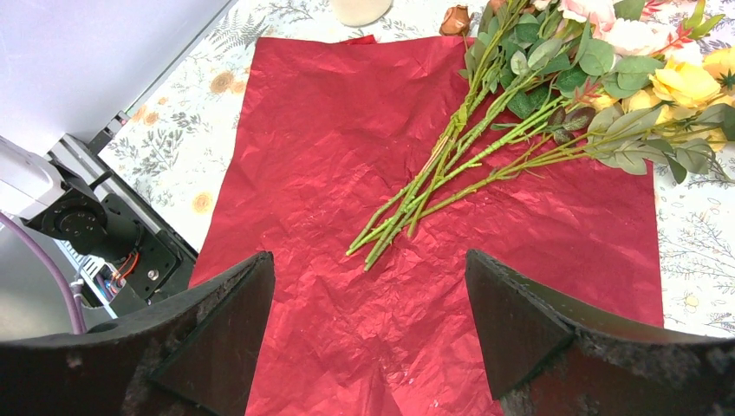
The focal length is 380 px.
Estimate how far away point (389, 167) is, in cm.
48.1
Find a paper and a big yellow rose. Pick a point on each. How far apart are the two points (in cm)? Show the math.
Paper: at (371, 350), depth ≈ 40.5 cm
Big yellow rose: at (685, 86), depth ≈ 36.3 cm
Gap in the image plane ≈ 41.1 cm
Depth gap = 40.5 - 36.3 = 4.2 cm
Total distance = sqrt(gap in the image plane^2 + depth gap^2) = sqrt(41.1^2 + 4.2^2) = 41.3 cm
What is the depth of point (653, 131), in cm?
39.1
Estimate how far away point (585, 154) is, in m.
0.394
